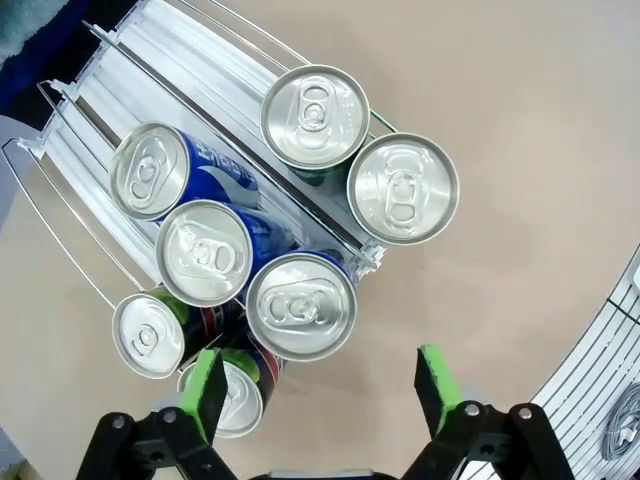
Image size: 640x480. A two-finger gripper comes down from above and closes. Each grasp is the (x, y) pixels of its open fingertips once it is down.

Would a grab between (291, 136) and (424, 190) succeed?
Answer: No

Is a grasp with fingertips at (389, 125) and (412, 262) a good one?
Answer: Yes

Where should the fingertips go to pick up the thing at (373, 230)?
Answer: [[319, 205], [394, 116]]

